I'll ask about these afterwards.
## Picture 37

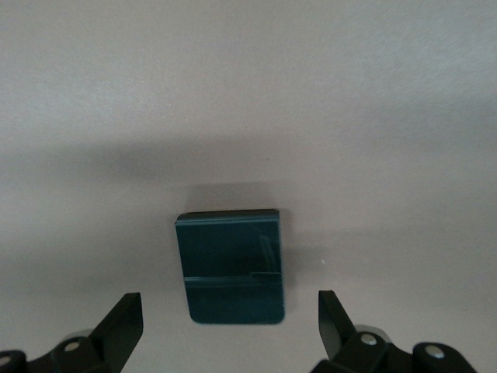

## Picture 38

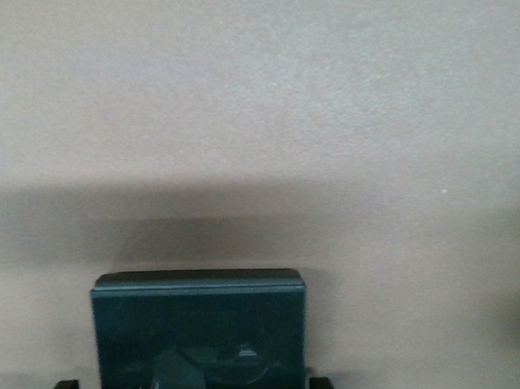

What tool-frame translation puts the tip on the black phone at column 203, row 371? Right by 4 millimeters, up by 21 millimeters, back by 31 millimeters.
